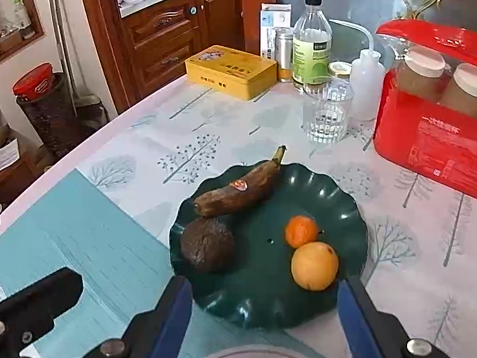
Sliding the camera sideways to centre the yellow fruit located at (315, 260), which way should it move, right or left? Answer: right
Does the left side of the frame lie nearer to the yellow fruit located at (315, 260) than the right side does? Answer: no
